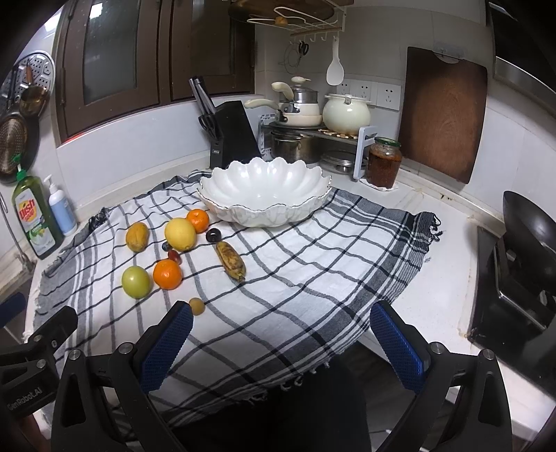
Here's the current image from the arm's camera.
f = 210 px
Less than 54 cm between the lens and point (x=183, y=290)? Yes.
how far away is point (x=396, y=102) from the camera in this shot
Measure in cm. 52 cm.
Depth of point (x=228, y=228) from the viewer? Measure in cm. 41 cm.
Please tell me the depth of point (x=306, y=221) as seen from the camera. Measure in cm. 43 cm.
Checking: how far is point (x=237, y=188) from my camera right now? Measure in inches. 21 in.
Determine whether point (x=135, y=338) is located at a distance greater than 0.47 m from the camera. No.
